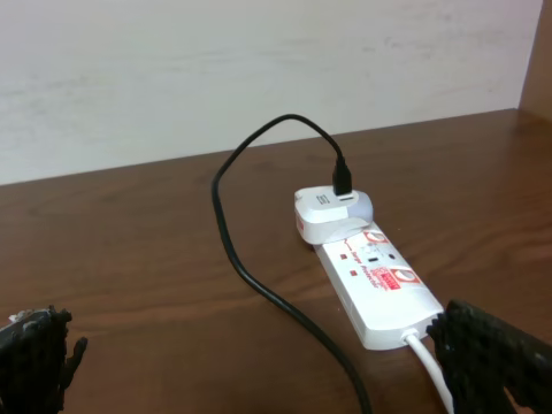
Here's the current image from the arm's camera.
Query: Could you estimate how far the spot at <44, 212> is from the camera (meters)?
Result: Around 0.481 meters.
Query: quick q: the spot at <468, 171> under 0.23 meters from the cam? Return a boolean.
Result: False
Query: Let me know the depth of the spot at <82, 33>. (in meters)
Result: Around 0.485 meters.
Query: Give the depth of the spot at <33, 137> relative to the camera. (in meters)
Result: Around 0.534 meters.
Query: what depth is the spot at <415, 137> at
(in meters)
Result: Around 0.608 meters.
